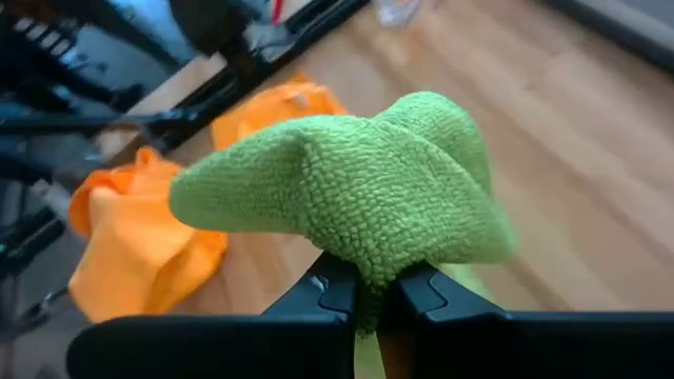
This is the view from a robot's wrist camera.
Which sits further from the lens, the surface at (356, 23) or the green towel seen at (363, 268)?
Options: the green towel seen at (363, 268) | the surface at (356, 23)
the surface at (356, 23)

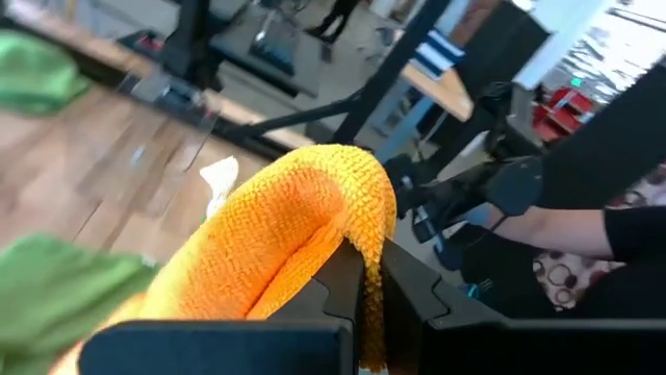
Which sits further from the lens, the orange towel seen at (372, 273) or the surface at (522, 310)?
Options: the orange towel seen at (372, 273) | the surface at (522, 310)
the surface at (522, 310)

